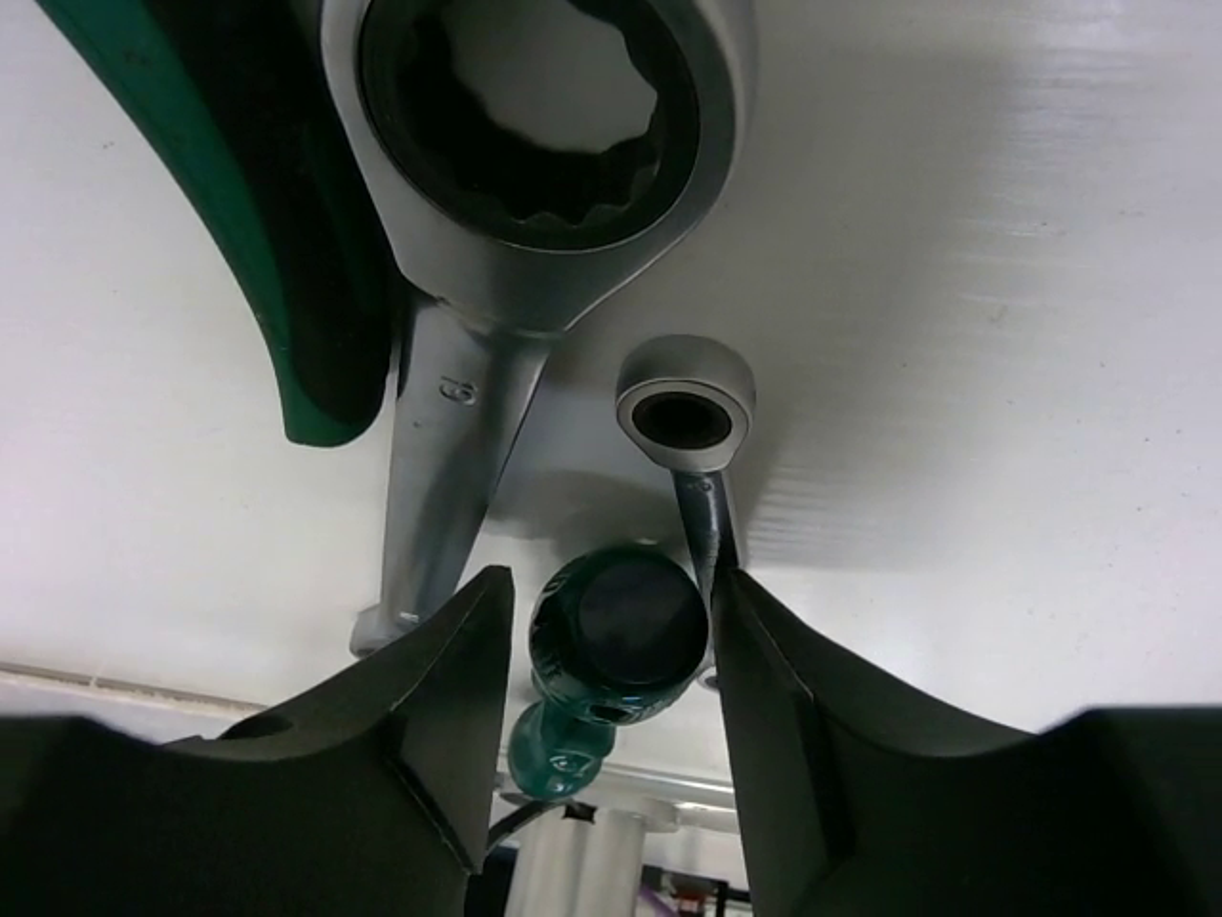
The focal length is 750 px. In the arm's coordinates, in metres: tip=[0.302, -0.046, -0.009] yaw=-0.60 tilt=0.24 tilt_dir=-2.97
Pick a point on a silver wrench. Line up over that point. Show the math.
Silver wrench: pixel (516, 172)
Spot straight below the gripper: (610, 577)
Error right in the picture ~ -0.008 m
Error up in the picture ~ 0.093 m
Picture right, in the arm's axes = (cos(yaw), sin(yaw)) = (cos(-0.60), sin(-0.60)) = (0.825, -0.565)
Picture up, in the arm's axes = (-sin(yaw), cos(yaw)) = (0.565, 0.825)
Move = error right * picture right + error up * picture up = -0.008 * (0.825, -0.565) + 0.093 * (0.565, 0.825) = (0.046, 0.081) m
New position = tip + move = (0.302, -0.046) + (0.046, 0.081) = (0.348, 0.035) m
Distance to move = sqrt(0.046**2 + 0.081**2) = 0.093 m
Lined up to begin with (within 0.02 m)? 0.093 >= 0.02, so no
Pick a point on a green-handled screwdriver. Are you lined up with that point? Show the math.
Green-handled screwdriver: pixel (621, 640)
Spot straight below the gripper: (610, 577)
Error right in the picture ~ 0.005 m
Error up in the picture ~ 0.013 m, ignoring height (the point only appears below the landing spot because of the viewpoint)
Picture right, in the arm's axes = (cos(yaw), sin(yaw)) = (cos(-0.60), sin(-0.60)) = (0.825, -0.565)
Picture up, in the arm's axes = (-sin(yaw), cos(yaw)) = (0.565, 0.825)
Move = error right * picture right + error up * picture up = 0.005 * (0.825, -0.565) + 0.013 * (0.565, 0.825) = (0.011, 0.008) m
New position = tip + move = (0.302, -0.046) + (0.011, 0.008) = (0.313, -0.038) m
Distance to move = sqrt(0.011**2 + 0.008**2) = 0.014 m
Lined up (within 0.02 m)? 0.014 < 0.02, so yes
